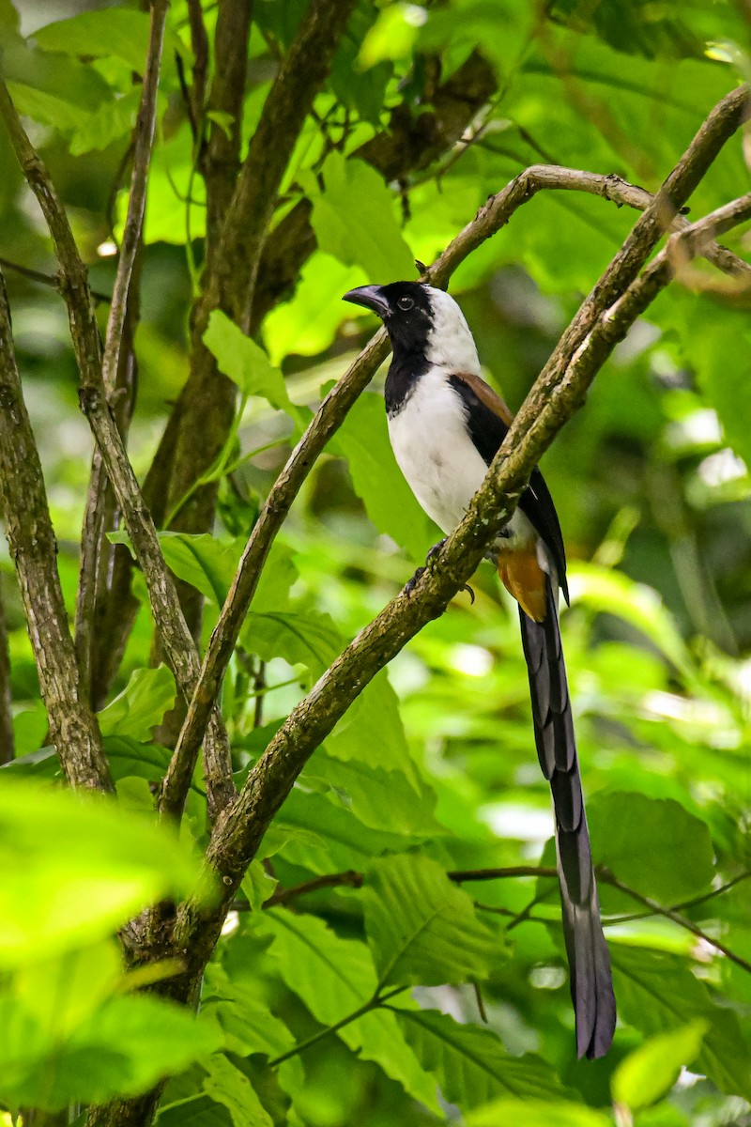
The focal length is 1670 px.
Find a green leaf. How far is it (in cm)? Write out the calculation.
Position in the image: (344, 994)
Opposite edges: (274, 911), (436, 1109)
Size in pixels = sqrt((436 - 274)^2 + (1109 - 911)^2) = 256 px
True size ≈ 12.9 cm
Distance = focal length * true size / size in pixels = 1670 * 12.9 / 256 = 84.2 cm
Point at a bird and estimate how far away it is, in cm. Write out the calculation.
Position in the image: (524, 563)
Opposite edges: (417, 282), (608, 1048)
Size in pixels = sqrt((608 - 417)^2 + (1048 - 282)^2) = 789 px
True size ≈ 44.8 cm
Distance = focal length * true size / size in pixels = 1670 * 44.8 / 789 = 94.8 cm
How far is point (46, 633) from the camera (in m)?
0.72
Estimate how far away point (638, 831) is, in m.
0.84
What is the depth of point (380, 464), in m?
0.86
